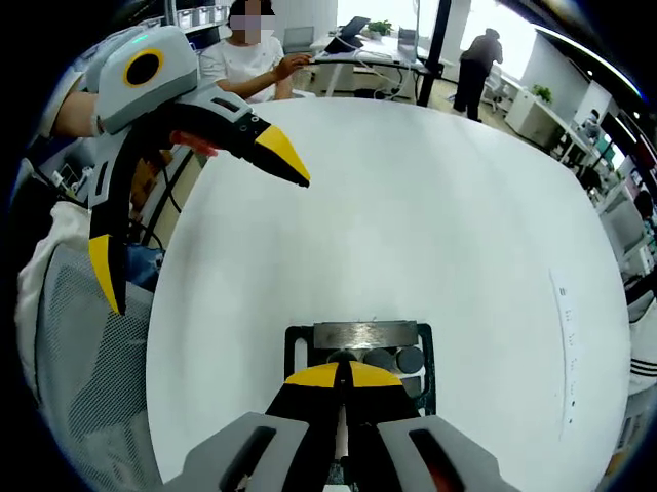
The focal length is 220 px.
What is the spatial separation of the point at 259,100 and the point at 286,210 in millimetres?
727

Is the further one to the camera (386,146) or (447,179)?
(386,146)

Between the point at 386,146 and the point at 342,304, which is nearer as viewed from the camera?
the point at 342,304

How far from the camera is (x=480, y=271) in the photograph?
227 millimetres

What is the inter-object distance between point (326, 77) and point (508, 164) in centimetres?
300.4

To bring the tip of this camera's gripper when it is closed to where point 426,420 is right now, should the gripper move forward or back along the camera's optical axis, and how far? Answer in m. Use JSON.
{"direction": "back", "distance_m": 0.074}

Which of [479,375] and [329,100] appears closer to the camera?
[479,375]

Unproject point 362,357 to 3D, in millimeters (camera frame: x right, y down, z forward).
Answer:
(17, 68, 141)

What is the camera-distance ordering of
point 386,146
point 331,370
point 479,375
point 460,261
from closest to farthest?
point 331,370, point 479,375, point 460,261, point 386,146

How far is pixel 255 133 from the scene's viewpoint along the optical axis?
0.119 meters

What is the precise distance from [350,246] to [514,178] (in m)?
0.400

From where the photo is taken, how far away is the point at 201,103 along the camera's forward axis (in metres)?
0.101

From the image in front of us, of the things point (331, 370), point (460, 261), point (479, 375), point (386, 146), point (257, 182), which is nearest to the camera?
point (331, 370)

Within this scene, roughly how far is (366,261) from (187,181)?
1704mm

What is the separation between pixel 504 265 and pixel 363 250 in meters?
0.196

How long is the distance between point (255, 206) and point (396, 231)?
0.585 feet

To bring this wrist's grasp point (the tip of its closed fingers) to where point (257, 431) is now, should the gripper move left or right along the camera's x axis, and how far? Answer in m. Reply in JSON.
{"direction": "left", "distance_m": 0.028}

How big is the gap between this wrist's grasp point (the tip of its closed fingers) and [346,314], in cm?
7.8

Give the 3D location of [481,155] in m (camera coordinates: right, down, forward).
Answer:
(0.299, -0.220, 0.344)

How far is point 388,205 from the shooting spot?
264mm

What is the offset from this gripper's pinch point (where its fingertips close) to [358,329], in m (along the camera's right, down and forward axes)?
(0.011, -0.010, 0.029)

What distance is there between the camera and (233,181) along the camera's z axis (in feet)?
0.914

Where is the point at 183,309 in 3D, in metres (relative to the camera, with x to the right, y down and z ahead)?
(-0.175, 0.055, 0.195)

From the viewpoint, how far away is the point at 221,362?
0.174m

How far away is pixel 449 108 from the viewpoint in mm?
2158

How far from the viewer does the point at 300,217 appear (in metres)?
0.251

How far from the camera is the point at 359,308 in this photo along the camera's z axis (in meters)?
0.206
